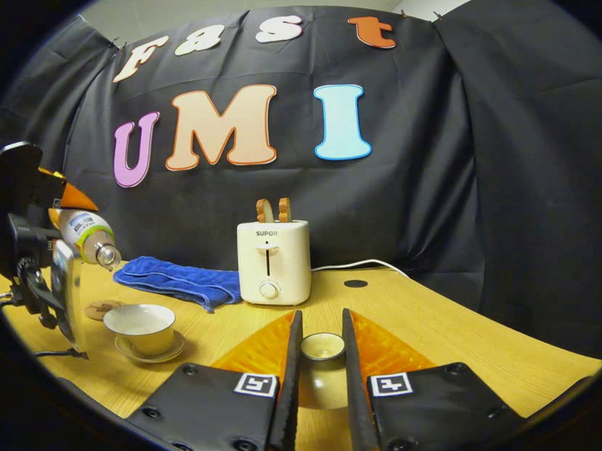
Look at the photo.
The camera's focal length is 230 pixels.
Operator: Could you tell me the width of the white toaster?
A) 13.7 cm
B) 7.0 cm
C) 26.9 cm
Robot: A)
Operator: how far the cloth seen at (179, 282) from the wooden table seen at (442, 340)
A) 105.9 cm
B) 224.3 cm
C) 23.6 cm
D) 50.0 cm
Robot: D)
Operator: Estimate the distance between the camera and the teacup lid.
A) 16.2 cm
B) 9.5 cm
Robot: B)
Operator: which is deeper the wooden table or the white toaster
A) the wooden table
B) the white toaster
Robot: B)
